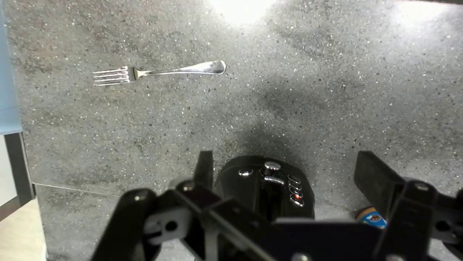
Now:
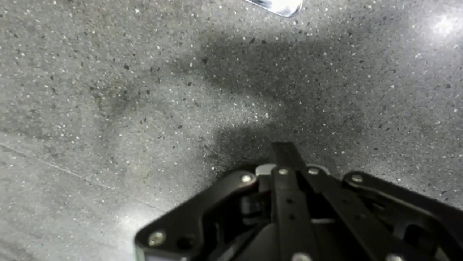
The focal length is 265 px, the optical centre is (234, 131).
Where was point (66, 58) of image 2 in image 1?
[119, 130]
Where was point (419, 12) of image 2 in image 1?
[284, 50]
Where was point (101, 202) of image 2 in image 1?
hidden
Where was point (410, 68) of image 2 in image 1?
[295, 77]
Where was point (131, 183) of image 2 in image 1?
hidden
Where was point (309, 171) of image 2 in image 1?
on the gripper
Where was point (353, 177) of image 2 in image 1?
on the gripper
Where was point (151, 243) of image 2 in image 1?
on the gripper
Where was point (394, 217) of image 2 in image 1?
on the gripper
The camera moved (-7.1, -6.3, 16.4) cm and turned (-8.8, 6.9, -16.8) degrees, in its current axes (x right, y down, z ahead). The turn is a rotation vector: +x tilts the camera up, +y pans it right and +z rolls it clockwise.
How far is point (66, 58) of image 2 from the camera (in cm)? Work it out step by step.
Same point in image 1: (119, 130)
Lens distortion: small
Corrected for the turn = (119, 130) rotated by (8.8, -6.9, 16.8) degrees = (88, 47)
Shift in x = 88 - 66 = 22 px
Pixels from centre = 88 - 234 = -146 px
Depth = (focal length * move right - pixels from centre * move ahead) / shift = (265 * (-7.1) - (-146) * 16.4) / 22 = (-1881.5 - (-2394.4)) / 22 = 512.9 / 22 = 23.3 cm
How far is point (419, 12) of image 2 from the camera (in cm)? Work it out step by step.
Same point in image 1: (284, 50)
Lens distortion: small
Corrected for the turn = (284, 50) rotated by (8.8, -6.9, 16.8) degrees = (282, 20)
Shift in x = 282 - 419 = -137 px
Pixels from centre = 282 - 234 = 48 px
Depth = (focal length * move right - pixels from centre * move ahead) / shift = (265 * (-7.1) - 48 * 16.4) / (-137) = (-1881.5 - 787.2) / (-137) = -2668.7 / (-137) = 19.5 cm
